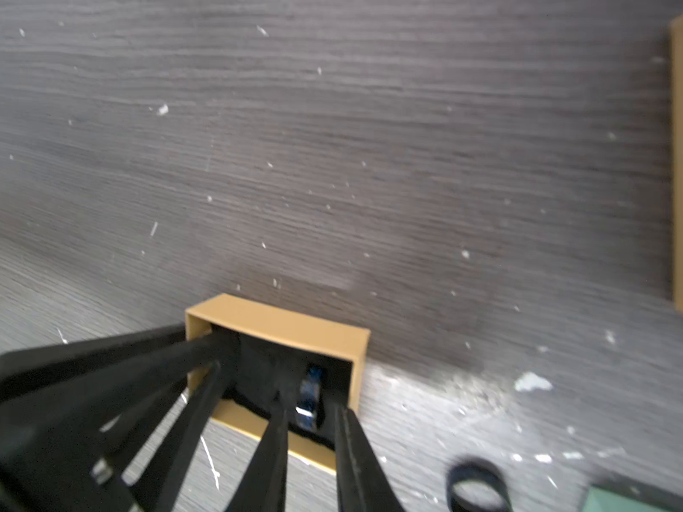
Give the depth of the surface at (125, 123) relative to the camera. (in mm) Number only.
144
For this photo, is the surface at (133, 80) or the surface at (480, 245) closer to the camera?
surface at (480, 245)
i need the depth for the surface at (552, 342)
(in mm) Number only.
104
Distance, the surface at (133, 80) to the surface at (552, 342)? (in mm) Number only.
213
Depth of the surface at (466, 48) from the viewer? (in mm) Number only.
97
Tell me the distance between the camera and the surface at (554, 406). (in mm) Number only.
107
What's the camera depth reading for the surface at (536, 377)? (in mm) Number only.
107
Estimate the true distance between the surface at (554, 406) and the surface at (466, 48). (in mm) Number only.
119
